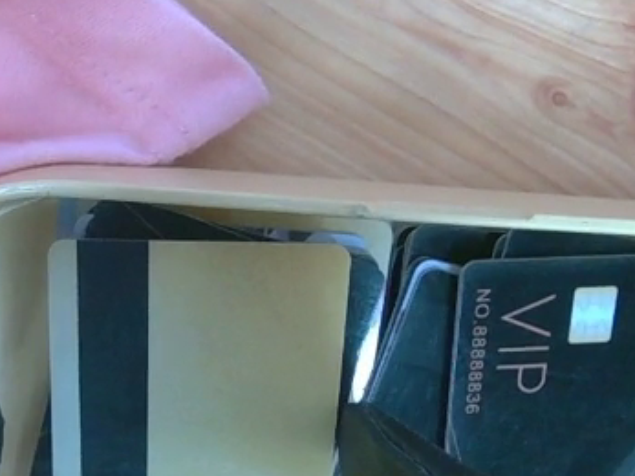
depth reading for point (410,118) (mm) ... 166
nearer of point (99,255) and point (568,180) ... point (99,255)
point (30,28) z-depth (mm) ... 135
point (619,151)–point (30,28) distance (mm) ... 120
